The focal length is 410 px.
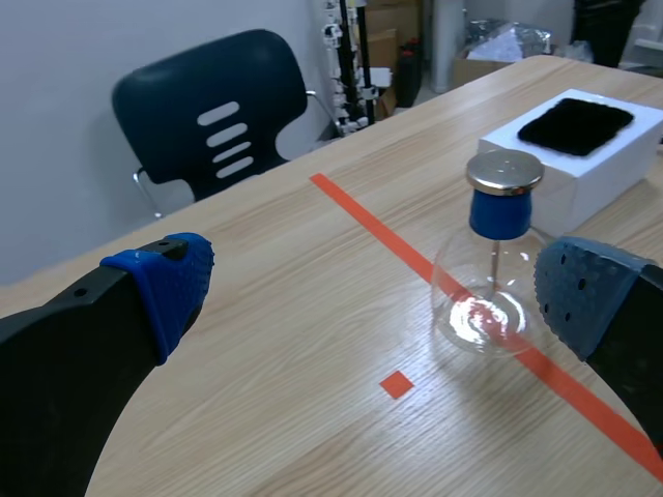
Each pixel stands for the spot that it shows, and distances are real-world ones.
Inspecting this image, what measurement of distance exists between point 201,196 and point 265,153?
0.682ft

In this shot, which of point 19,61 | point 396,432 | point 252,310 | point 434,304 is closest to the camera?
point 396,432

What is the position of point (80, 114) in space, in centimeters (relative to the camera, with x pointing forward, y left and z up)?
(124.4, 78.5, 43.7)

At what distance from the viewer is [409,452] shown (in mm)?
286

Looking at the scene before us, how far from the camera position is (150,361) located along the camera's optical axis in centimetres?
9.1

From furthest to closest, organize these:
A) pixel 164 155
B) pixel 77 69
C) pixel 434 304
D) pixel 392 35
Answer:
pixel 392 35 → pixel 77 69 → pixel 164 155 → pixel 434 304

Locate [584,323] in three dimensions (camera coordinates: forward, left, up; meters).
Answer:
(0.092, -0.057, -0.015)

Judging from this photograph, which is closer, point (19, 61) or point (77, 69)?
point (19, 61)

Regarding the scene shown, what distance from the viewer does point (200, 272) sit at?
0.109 meters

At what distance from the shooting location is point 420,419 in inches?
11.91

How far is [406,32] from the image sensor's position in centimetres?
235.1

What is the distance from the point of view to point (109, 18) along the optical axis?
1.188 metres

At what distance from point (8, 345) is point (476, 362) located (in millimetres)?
324

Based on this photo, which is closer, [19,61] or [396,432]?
[396,432]

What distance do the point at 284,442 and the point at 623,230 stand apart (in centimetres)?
38.4

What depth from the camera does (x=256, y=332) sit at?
0.386 m

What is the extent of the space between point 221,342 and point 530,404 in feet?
0.878

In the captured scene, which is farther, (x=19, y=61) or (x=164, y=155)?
(x=19, y=61)

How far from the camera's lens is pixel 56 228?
1348mm

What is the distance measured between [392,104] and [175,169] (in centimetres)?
161.5

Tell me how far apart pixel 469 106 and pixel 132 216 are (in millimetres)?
1293

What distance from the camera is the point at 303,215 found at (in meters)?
0.510

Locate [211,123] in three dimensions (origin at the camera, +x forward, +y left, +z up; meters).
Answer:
(0.965, 0.292, 0.315)
